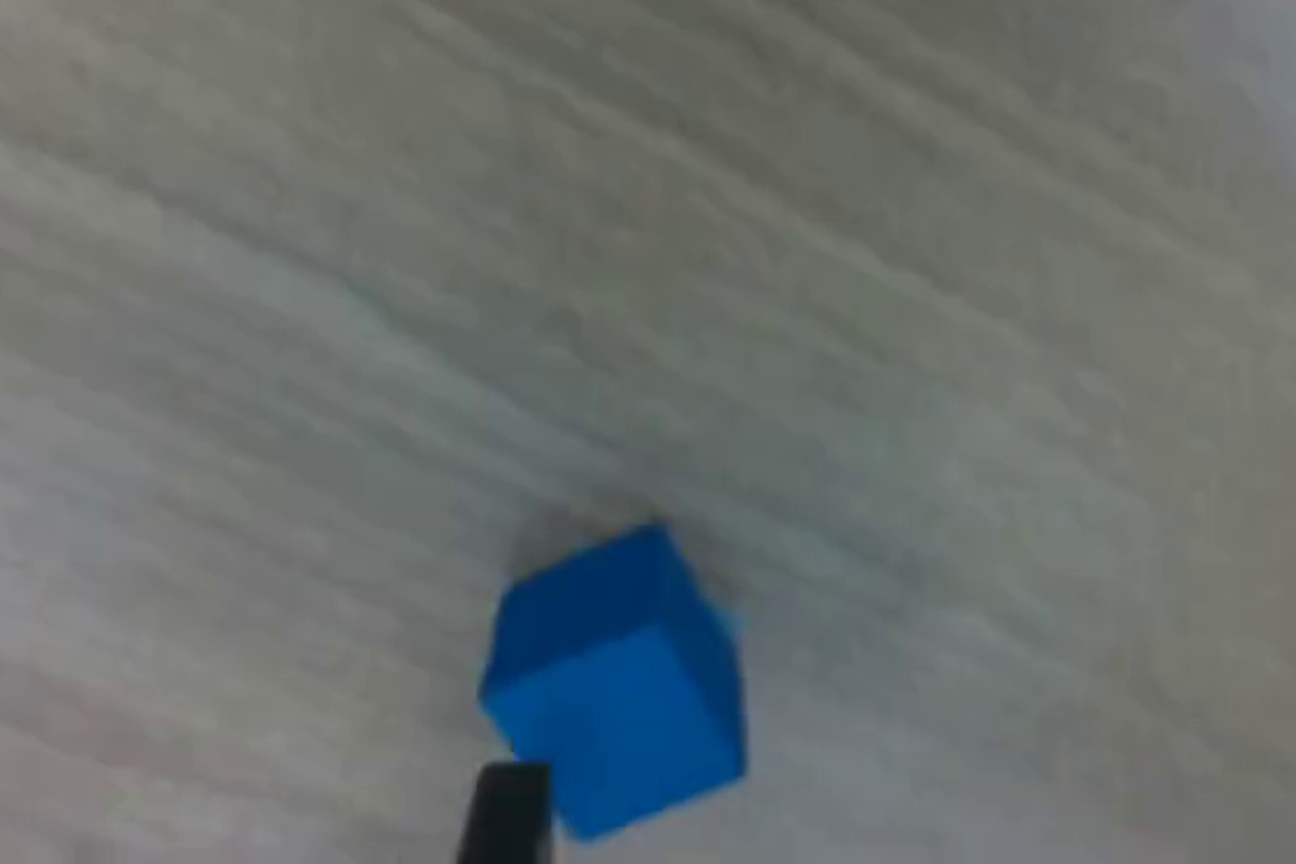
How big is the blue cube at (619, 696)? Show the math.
Actual size ≈ 3.4 cm
Edge pixels: (557, 566), (671, 804)
Size in the image = √((671 - 557)² + (804 - 566)²) = 264 px
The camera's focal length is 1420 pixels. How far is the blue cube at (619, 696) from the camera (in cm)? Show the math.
Depth = focal length × actual size / size in the image = 1420 × 3.4 / 264 = 18.3 cm
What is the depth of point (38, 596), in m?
0.201
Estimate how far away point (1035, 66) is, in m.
0.173
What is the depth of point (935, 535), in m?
0.196
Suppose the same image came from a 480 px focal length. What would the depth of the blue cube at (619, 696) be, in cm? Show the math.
Depth = focal length × actual size / size in the image = 480 × 3.4 / 264 = 6.2 cm
